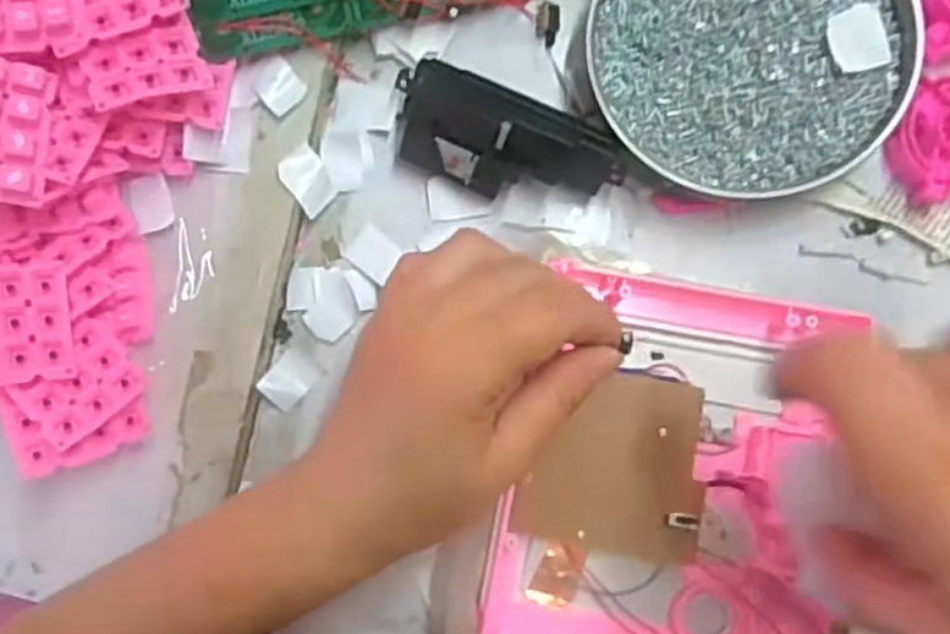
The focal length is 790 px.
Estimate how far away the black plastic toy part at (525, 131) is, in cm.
35.8
